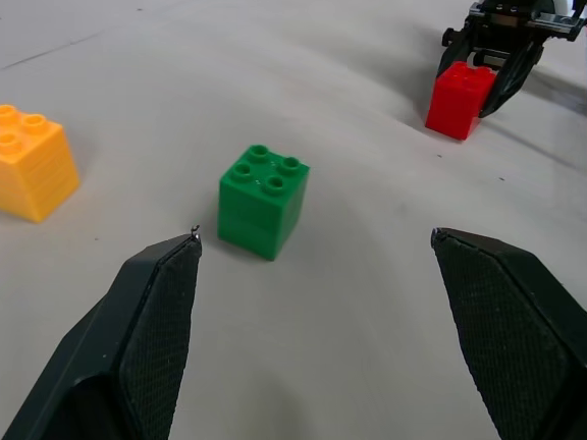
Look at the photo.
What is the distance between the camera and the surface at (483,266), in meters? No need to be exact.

About 0.08 m from the camera.

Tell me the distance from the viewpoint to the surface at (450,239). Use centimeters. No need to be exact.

Roughly 9 cm from the viewpoint.

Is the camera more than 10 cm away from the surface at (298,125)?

Yes.

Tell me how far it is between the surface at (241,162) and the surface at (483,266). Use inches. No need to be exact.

Estimated: 5 in.

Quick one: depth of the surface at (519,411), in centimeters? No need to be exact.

Maybe 7 cm.

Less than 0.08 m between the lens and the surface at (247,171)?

No.

